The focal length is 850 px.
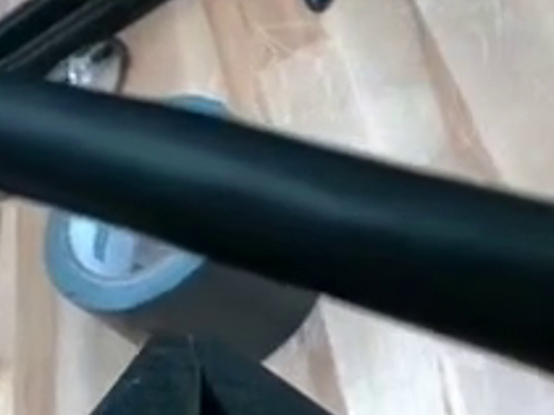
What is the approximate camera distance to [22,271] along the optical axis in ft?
1.593

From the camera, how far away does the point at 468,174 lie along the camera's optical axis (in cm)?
37.8

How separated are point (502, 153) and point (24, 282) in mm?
268

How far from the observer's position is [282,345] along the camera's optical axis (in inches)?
14.79

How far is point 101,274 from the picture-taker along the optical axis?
0.347m

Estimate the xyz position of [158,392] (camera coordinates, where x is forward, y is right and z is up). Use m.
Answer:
(0.084, -0.012, -0.019)

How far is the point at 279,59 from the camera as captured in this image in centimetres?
47.4

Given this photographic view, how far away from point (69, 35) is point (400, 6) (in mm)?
228

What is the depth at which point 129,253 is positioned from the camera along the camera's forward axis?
0.395m

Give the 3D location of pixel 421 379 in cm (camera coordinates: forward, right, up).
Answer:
(33.9, 5.3, -6.6)

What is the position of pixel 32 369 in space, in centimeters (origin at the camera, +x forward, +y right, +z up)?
(43.9, -13.1, -8.6)

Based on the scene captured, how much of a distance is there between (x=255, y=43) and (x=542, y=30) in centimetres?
15.5

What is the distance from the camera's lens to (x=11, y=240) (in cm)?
50.6

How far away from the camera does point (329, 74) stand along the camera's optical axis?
44.8 centimetres

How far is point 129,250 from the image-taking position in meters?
0.395
